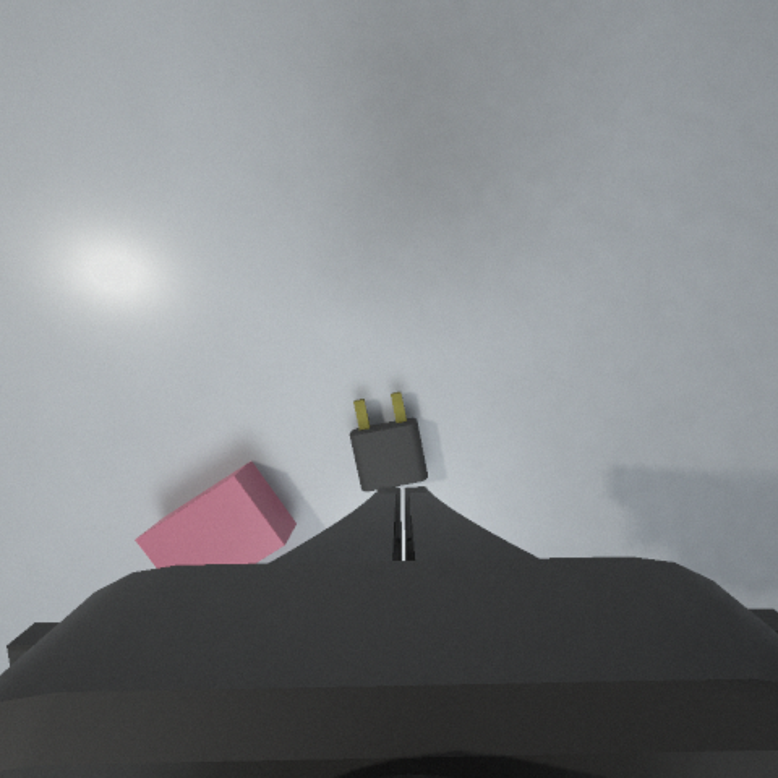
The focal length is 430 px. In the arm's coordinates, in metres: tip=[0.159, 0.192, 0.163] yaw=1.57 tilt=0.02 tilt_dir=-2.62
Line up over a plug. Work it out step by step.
Plug: at (388, 449)
Spot straight below the gripper: (403, 429)
Error right in the picture ≈ -0.008 m
Error up in the picture ≈ -0.012 m
Picture right, in the arm's axes = (cos(yaw), sin(yaw)) = (cos(1.57), sin(1.57)) = (0.001, 1.000)
Picture up, in the arm's axes = (-sin(yaw), cos(yaw)) = (-1.000, 0.001)
Move = error right · picture right + error up · picture up = -0.008 · (0.001, 1.000) + (-0.012) · (-1.000, 0.001) = (0.012, -0.008) m
New position = tip + move = (0.159, 0.192) + (0.012, -0.008) = (0.171, 0.184) m
Length of the move = √(0.012² + (-0.008)²) = 0.014 m
Lined up before the move (within 0.02 m)? 0.014 < 0.02, so yes
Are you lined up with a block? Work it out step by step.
Block: at (222, 524)
Spot straight below the gripper: (403, 429)
Error right in the picture ≈ -0.102 m
Error up in the picture ≈ -0.050 m
Picture right, in the arm's axes = (cos(yaw), sin(yaw)) = (cos(1.57), sin(1.57)) = (0.001, 1.000)
Picture up, in the arm's axes = (-sin(yaw), cos(yaw)) = (-1.000, 0.001)
Move = error right · picture right + error up · picture up = -0.102 · (0.001, 1.000) + (-0.050) · (-1.000, 0.001) = (0.050, -0.102) m
New position = tip + move = (0.159, 0.192) + (0.050, -0.102) = (0.209, 0.090) m
Length of the move = √(0.050² + (-0.102)²) = 0.114 m
Lined up (within 0.02 m)? 0.114 ≥ 0.02, so no
